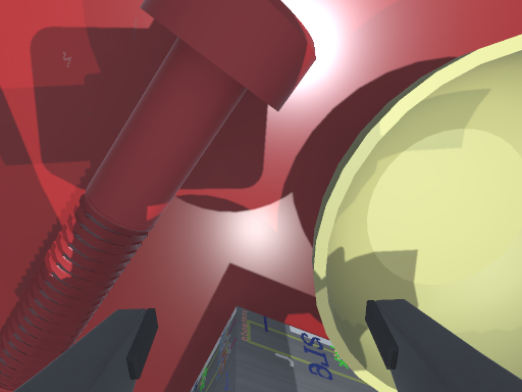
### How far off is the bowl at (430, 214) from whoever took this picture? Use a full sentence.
The camera is separated from the bowl at (430, 214) by 11.4 centimetres.

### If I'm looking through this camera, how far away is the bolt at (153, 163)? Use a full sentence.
The depth of the bolt at (153, 163) is 7.9 centimetres.

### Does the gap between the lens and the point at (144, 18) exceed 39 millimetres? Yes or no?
yes

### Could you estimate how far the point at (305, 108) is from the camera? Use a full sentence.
Along the camera's viewing axis, the point at (305, 108) is 10.5 centimetres out.

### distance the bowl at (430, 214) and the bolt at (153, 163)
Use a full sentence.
The distance of the bowl at (430, 214) from the bolt at (153, 163) is about 8.9 centimetres.

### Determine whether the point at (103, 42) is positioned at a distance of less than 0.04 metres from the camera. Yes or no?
no

